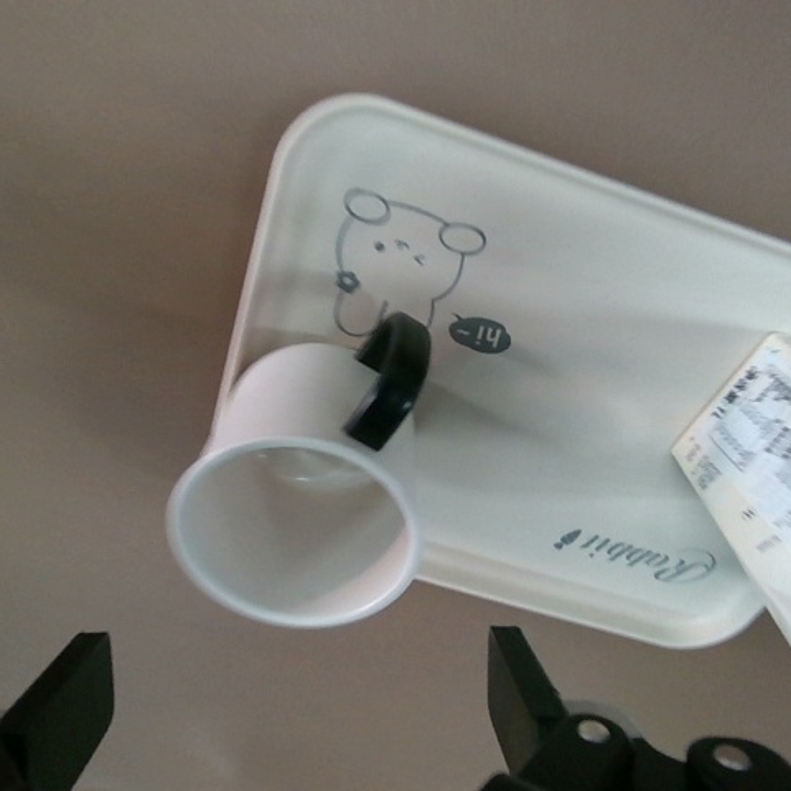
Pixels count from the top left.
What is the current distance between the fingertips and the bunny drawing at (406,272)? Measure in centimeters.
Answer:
~16.3 cm
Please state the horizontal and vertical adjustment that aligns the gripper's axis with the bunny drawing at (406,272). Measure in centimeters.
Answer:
3.6 cm right, 10.8 cm up
